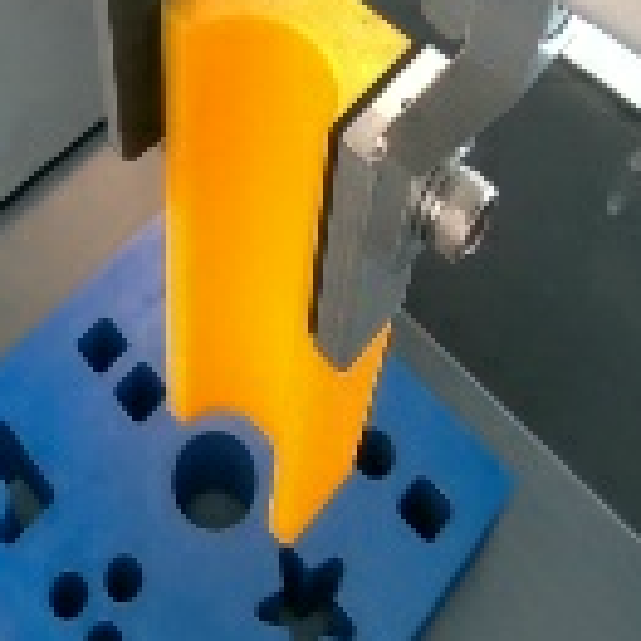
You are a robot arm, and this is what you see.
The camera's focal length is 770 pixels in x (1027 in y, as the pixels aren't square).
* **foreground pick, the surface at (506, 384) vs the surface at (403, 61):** surface at (403, 61)
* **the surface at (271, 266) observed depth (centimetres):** 16.8
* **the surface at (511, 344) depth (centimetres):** 46.7
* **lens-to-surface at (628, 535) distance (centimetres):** 45.1
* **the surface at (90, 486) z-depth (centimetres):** 37.1
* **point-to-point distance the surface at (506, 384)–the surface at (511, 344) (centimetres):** 2.0
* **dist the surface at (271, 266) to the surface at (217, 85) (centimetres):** 3.4
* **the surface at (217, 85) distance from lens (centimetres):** 14.7
